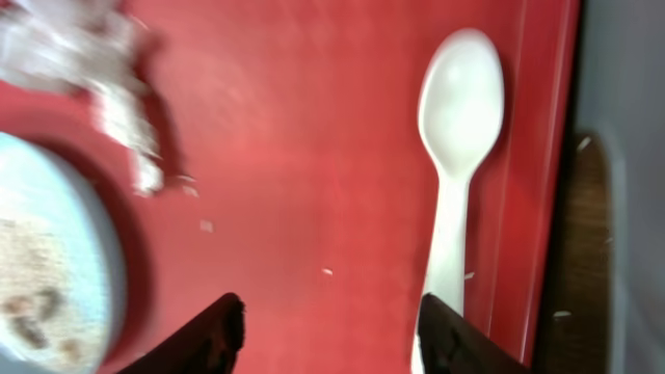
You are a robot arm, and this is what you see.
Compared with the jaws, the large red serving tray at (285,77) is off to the left.
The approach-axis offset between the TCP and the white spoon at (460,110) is 2.8 inches.
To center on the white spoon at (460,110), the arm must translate right.
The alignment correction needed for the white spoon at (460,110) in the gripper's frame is 2.2 inches right and 1.6 inches up.
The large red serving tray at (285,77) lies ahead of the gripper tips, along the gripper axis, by 4.1 inches.
